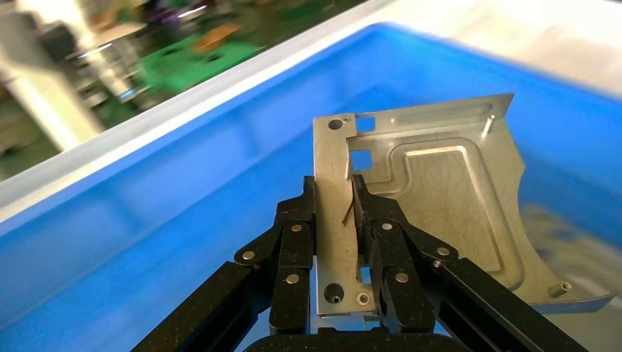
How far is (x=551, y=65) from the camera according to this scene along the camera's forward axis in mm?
411

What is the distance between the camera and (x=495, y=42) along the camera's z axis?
449 millimetres

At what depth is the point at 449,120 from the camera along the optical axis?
188 millimetres

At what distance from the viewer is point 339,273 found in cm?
14.6

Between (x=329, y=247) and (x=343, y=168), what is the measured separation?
0.04 m

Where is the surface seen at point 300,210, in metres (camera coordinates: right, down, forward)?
(-0.005, 0.013, 0.138)

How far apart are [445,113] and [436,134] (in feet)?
0.04

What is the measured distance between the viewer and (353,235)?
0.506 feet

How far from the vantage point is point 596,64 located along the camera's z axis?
401 mm

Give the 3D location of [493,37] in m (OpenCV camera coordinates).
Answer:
(0.261, -0.206, 0.455)

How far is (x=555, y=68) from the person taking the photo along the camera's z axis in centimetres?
40.8

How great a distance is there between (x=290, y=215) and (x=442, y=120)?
11.5 cm

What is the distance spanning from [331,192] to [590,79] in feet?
1.39

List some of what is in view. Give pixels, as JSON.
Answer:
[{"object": "bin", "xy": [147, 213]}]

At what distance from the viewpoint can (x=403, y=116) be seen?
188 mm
